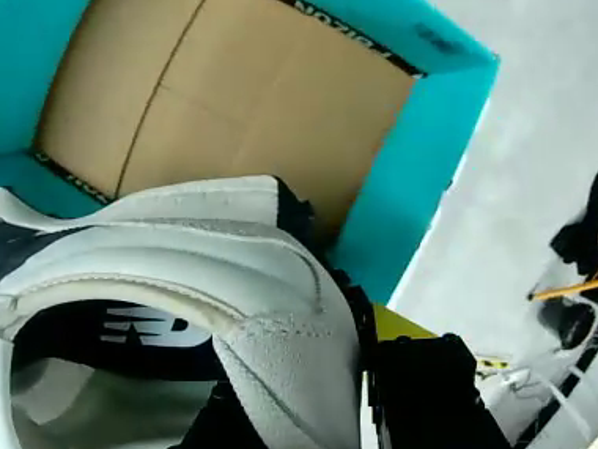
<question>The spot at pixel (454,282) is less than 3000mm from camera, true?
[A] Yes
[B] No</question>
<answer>[A] Yes</answer>
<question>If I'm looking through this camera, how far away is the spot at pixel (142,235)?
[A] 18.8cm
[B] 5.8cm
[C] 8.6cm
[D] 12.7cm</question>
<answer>[C] 8.6cm</answer>
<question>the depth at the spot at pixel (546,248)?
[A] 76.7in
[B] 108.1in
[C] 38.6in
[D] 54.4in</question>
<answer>[D] 54.4in</answer>
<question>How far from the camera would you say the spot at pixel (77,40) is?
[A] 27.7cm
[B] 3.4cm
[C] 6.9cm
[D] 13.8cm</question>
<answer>[A] 27.7cm</answer>
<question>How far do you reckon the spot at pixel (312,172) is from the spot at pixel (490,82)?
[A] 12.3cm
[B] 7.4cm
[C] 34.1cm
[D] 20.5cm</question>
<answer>[D] 20.5cm</answer>
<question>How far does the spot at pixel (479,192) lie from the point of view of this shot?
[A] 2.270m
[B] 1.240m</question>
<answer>[B] 1.240m</answer>
